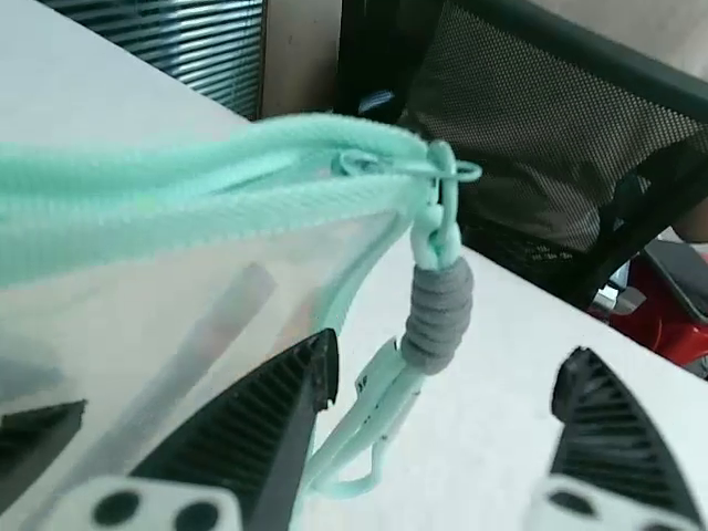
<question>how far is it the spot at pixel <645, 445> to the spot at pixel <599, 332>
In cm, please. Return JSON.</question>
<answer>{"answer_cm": 38.0}</answer>
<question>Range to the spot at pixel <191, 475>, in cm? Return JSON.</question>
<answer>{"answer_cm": 8.5}</answer>
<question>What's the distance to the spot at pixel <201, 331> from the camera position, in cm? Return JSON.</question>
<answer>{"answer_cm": 31.6}</answer>
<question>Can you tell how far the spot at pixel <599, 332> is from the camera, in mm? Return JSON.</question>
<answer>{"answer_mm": 433}</answer>
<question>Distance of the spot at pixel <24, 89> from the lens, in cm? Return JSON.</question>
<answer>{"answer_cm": 42.1}</answer>
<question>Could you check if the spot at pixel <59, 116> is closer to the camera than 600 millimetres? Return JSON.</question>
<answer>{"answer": true}</answer>
